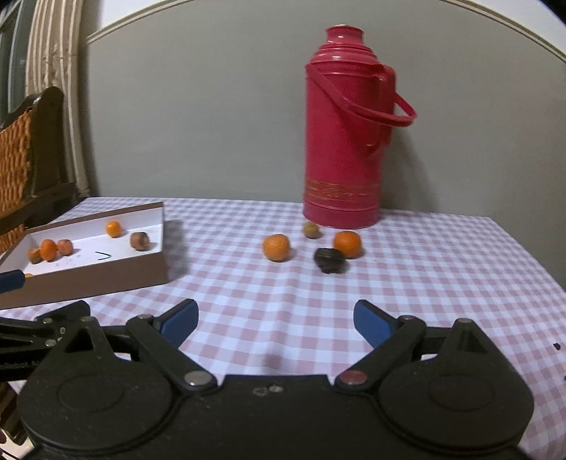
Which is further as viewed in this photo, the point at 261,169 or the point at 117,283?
the point at 261,169

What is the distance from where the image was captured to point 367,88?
35.0 cm

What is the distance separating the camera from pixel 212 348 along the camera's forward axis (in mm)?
227

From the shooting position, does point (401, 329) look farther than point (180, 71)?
No

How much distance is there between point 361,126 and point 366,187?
10.6 centimetres

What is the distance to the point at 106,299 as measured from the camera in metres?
0.278

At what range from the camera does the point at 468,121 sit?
0.435 metres

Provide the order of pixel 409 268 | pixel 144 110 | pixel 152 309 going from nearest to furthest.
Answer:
pixel 152 309 → pixel 409 268 → pixel 144 110

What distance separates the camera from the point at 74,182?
0.648m

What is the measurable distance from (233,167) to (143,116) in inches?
11.90

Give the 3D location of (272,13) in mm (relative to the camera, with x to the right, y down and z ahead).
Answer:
(-9, -503, 426)

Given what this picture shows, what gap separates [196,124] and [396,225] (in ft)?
1.658

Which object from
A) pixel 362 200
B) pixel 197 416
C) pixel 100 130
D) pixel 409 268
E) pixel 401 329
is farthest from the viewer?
pixel 100 130

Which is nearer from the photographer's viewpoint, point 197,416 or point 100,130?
point 197,416

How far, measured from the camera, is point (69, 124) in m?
0.581

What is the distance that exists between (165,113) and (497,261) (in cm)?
79.2

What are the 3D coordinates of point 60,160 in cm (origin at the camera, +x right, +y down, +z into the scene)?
(-69.6, -25.7, 60.9)

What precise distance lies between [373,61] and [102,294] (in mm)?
527

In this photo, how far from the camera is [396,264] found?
350 mm

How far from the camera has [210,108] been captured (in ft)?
1.817

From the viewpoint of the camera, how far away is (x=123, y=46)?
1.653 feet

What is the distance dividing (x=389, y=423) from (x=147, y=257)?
30.8cm

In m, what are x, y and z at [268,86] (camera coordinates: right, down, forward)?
(-0.018, -0.338, 0.509)
